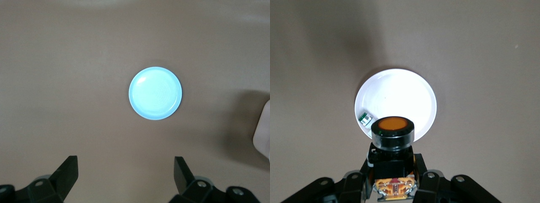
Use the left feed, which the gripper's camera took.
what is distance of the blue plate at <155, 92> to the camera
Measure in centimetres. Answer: 58.7 centimetres.
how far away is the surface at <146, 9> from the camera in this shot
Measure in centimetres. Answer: 57.2 centimetres.
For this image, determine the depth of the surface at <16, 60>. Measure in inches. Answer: 25.9 inches.
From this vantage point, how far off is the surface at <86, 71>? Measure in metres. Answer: 0.622 metres.
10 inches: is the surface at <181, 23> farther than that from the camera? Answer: Yes.
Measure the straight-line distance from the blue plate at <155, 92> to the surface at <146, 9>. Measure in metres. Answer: 0.293 metres.
